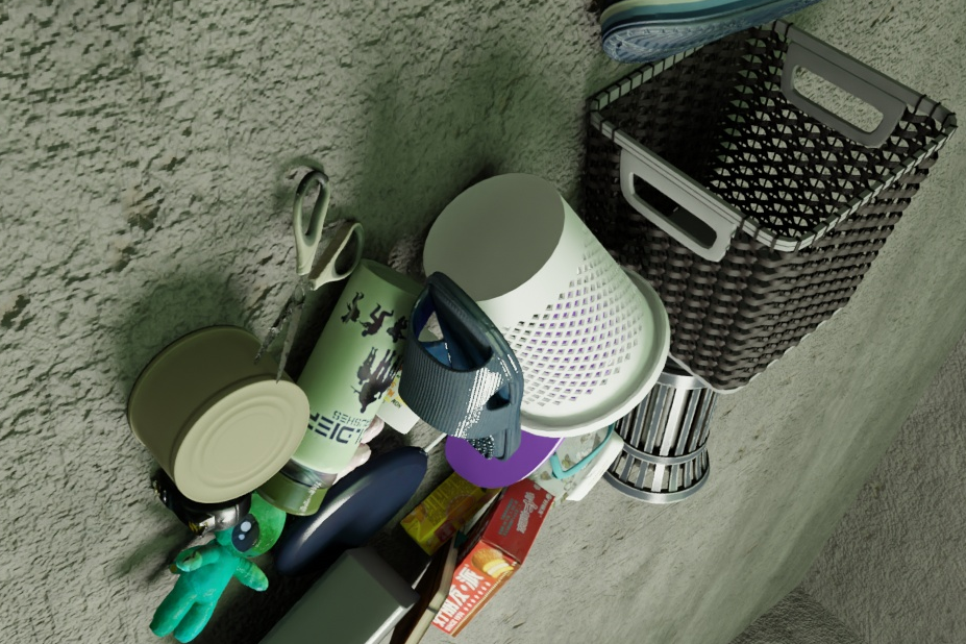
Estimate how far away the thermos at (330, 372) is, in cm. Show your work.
Edge pixels: (399, 272), (283, 511)
Physical size across the view ≈ 23.4 cm
Apparent size = √((399 - 283)² + (511 - 272)²) = 266 px
Focal length ≈ 960 px
Depth = focal length · physical size / apparent size = 960 · 23.4 / 266 = 84.5 cm
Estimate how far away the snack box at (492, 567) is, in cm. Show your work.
Edge pixels: (531, 481), (451, 636)
Physical size across the view ≈ 21.8 cm
Apparent size = √((531 - 451)² + (636 - 481)²) = 174 px
Depth = focal length · physical size / apparent size = 960 · 21.8 / 174 = 120.3 cm
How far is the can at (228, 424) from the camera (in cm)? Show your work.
Edge pixels: (164, 347), (271, 477)
Physical size across the view ≈ 13.6 cm
Apparent size = √((271 - 164)² + (477 - 347)²) = 168 px
Depth = focal length · physical size / apparent size = 960 · 13.6 / 168 = 77.7 cm
